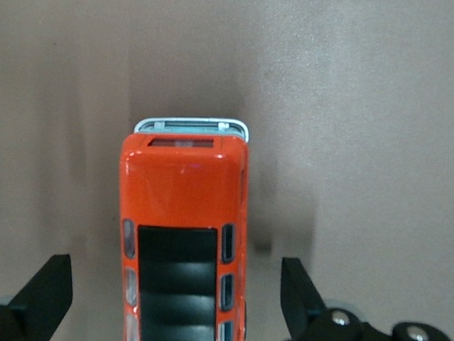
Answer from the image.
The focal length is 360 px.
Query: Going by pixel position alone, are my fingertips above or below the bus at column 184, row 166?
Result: below
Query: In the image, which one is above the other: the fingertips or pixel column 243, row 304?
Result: the fingertips
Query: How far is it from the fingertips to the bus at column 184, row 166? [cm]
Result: 6.7 cm
